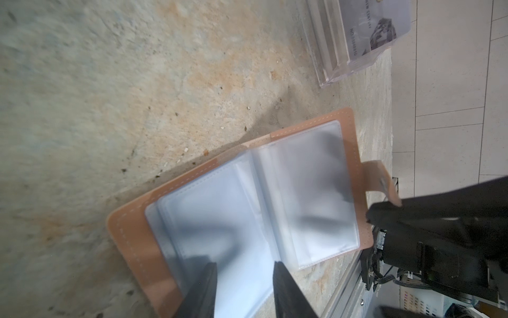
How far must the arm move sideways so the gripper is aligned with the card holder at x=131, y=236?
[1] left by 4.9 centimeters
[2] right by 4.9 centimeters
[1] left by 4.9 centimeters
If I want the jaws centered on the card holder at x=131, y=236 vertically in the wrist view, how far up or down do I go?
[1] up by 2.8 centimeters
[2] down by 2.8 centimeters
[1] up by 2.8 centimeters
